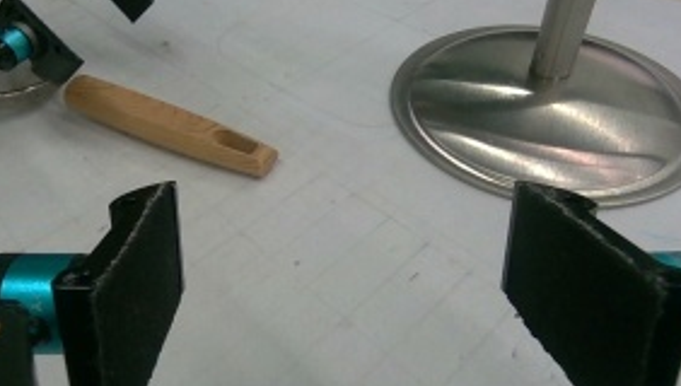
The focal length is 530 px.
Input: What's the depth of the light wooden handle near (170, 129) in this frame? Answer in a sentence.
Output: The distance between the lens and the light wooden handle near (170, 129) is 24.0 centimeters.
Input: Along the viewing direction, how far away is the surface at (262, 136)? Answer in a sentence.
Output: Measured from the camera, the surface at (262, 136) is 26.0 centimeters away.
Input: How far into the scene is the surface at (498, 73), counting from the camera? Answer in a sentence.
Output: The surface at (498, 73) has a depth from the camera of 28.0 centimeters.
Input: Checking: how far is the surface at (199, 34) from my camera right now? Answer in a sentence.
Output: Relative to the camera, the surface at (199, 34) sits at a depth of 33.2 centimeters.
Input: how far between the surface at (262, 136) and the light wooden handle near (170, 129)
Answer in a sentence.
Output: Going straight from the surface at (262, 136) to the light wooden handle near (170, 129) covers 4.5 centimeters.
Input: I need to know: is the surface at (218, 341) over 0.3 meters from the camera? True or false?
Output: False
